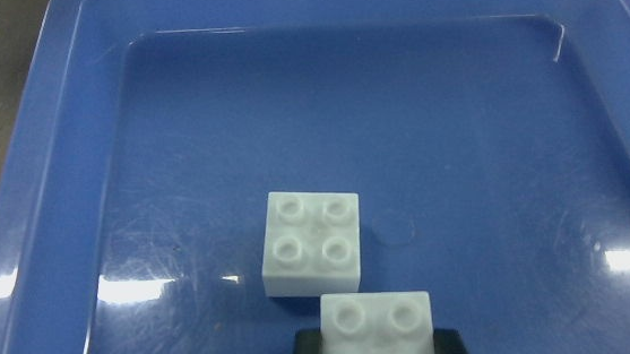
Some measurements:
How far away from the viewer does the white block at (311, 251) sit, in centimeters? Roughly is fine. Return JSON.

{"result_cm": 18}

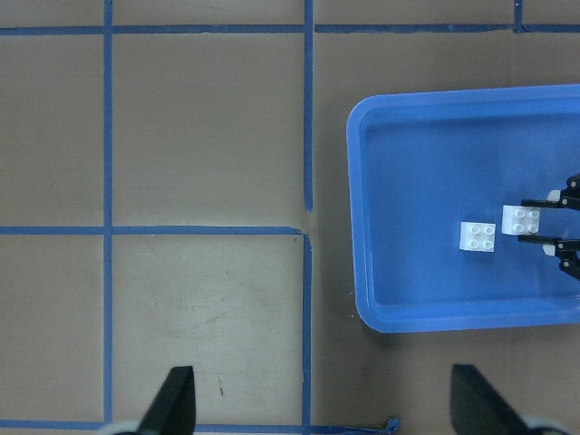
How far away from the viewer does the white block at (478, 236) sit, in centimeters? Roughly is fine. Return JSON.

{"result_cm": 48}

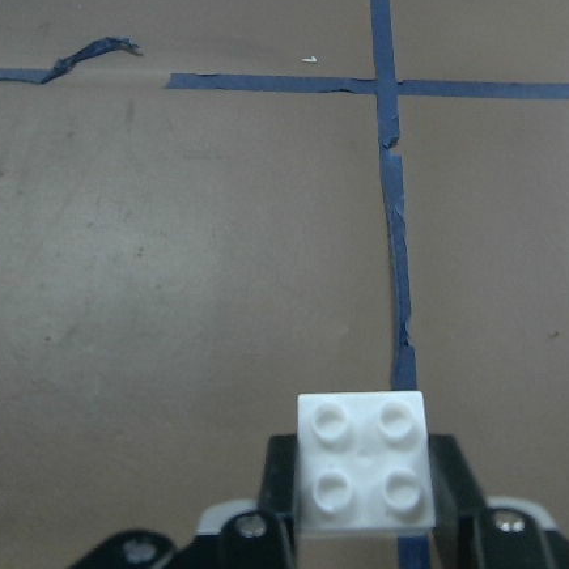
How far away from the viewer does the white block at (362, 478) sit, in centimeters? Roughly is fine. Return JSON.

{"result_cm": 14}

